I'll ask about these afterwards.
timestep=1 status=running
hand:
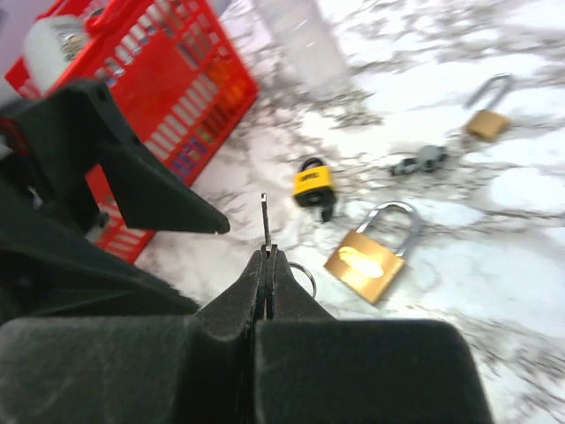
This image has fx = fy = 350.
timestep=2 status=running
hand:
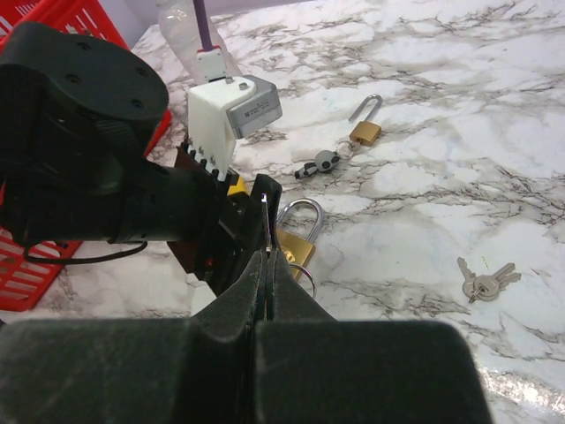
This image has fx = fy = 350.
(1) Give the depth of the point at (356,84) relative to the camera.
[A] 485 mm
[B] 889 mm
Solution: [A]
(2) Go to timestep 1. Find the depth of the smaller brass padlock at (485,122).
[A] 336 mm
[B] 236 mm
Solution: [A]
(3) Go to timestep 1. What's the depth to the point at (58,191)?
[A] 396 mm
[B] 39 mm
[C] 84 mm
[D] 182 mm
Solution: [D]
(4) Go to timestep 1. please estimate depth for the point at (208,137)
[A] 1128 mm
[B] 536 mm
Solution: [B]
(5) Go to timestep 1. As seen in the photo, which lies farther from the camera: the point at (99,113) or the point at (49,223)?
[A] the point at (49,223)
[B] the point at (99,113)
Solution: [B]
